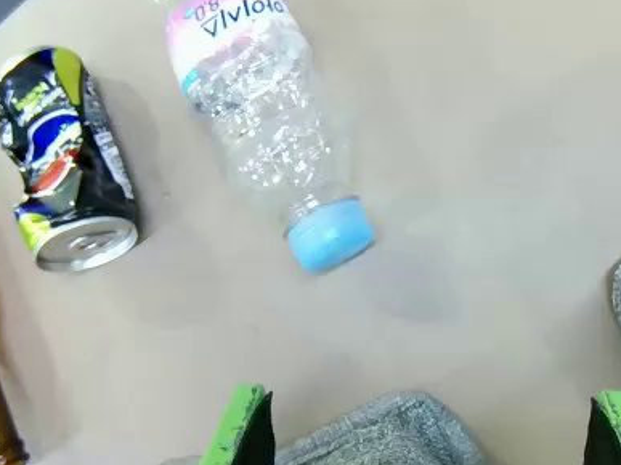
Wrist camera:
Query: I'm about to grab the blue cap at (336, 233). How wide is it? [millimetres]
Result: 31 millimetres
